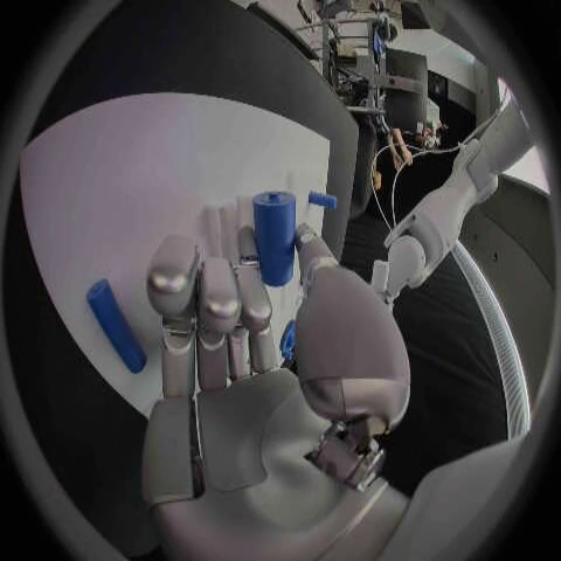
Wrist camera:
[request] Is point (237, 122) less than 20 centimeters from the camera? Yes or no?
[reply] yes
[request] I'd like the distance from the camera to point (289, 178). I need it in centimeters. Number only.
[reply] 17.0
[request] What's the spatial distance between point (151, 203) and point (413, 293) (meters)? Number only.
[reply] 1.677
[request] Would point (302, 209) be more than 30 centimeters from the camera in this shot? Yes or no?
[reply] no
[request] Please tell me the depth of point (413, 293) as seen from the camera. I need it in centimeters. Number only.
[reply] 110.2
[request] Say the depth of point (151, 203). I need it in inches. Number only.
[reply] 2.8
